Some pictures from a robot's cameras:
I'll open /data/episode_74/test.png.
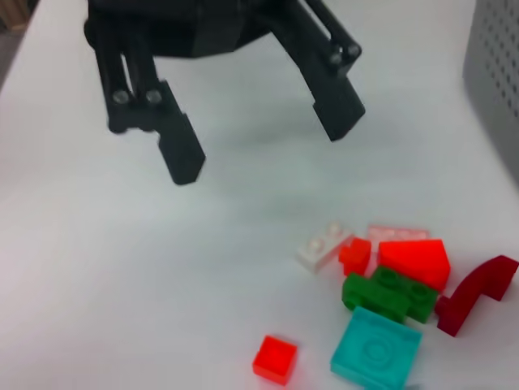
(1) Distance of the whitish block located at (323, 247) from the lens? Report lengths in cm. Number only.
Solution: 26.3
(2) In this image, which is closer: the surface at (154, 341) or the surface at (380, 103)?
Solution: surface at (154, 341)
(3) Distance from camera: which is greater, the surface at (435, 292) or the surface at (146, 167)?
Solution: surface at (146, 167)
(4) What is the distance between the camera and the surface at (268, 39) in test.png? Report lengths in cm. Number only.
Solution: 43.8
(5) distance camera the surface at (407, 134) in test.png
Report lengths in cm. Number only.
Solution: 33.5
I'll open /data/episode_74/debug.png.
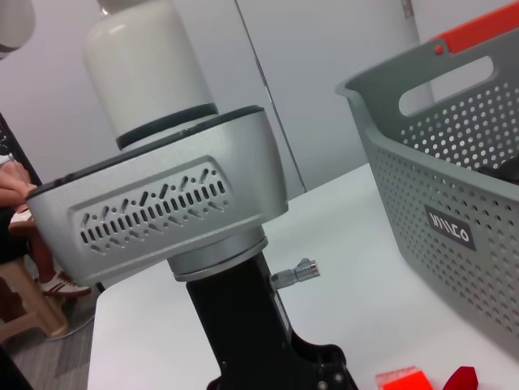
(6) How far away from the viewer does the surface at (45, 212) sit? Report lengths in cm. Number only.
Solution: 22.6
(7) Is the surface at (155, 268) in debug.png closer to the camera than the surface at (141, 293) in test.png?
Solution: No.
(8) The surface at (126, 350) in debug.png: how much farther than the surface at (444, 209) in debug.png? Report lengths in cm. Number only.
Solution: 21.5
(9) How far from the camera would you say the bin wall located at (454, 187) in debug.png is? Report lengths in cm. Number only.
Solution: 32.4
